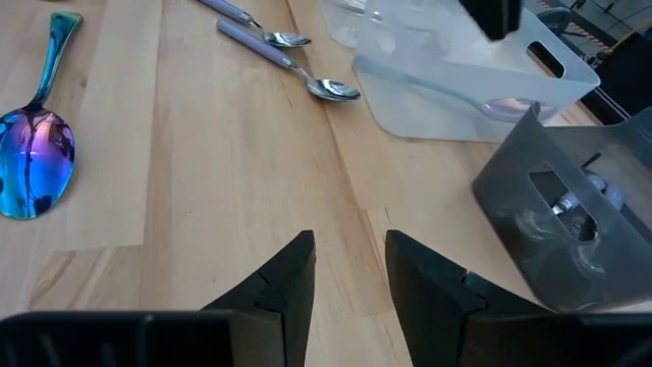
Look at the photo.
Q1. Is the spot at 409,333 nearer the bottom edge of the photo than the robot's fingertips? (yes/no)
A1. Yes.

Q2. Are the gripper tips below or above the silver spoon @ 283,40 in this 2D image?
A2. The gripper tips appear below the silver spoon @ 283,40 in the 2D image.

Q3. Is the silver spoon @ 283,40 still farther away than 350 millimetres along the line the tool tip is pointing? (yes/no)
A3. No.

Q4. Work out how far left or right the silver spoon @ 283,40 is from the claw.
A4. About 5.1 centimetres to the left, I think.

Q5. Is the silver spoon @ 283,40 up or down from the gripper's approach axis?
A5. It's up.

